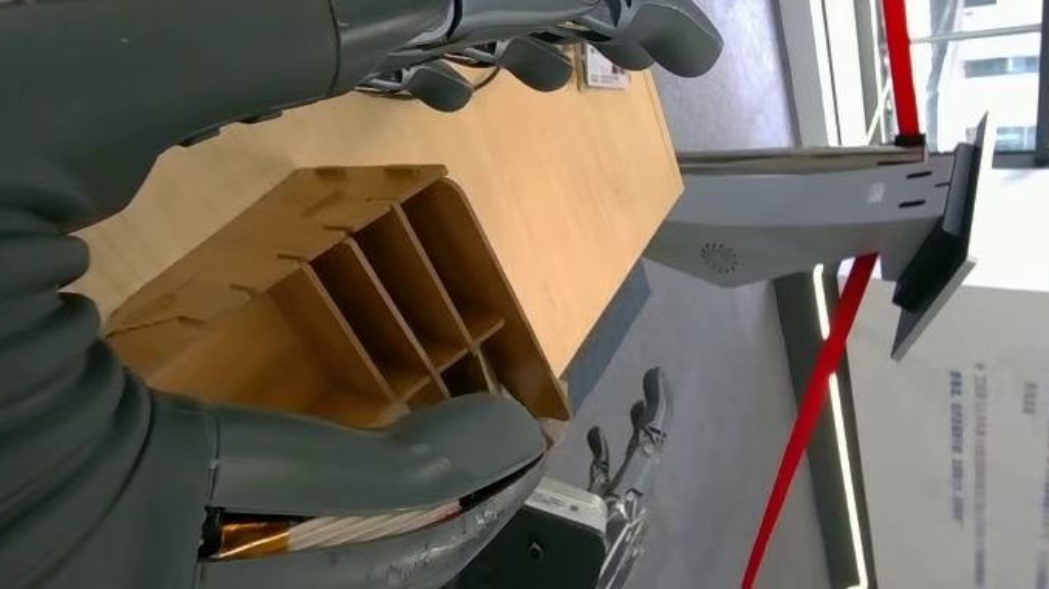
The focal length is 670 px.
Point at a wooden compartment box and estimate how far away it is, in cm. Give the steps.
Position in the image: (334, 314)
Opposite edges: (123, 305), (511, 291)
Span in the image = sqrt((511 - 123)^2 + (305 - 291)^2) = 388 px
Real span ≈ 17.9 cm
Depth = focal length * real span / span in the image = 670 * 17.9 / 388 = 30.9 cm
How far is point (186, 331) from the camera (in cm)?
26.7
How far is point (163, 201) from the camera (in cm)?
31.6
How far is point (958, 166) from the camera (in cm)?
115.7
